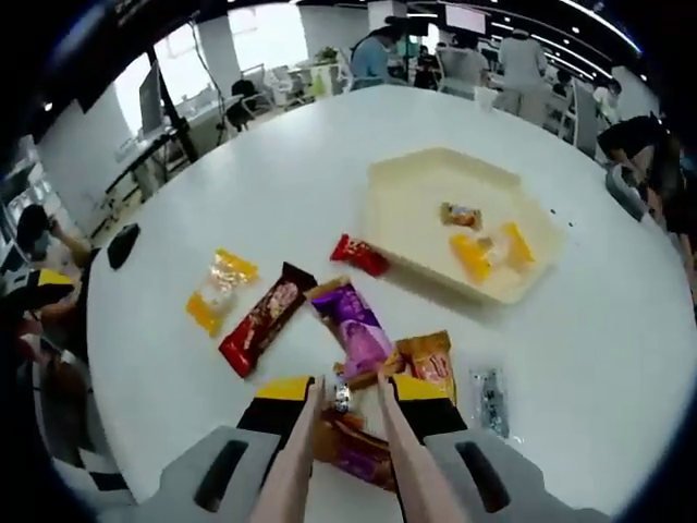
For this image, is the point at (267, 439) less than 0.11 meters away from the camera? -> yep
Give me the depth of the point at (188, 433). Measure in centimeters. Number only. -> 15.9
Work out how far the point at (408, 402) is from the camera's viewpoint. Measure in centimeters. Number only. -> 7.6
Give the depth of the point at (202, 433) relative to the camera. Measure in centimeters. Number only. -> 16.3
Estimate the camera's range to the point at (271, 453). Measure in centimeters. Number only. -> 4.5
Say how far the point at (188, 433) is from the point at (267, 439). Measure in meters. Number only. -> 0.233
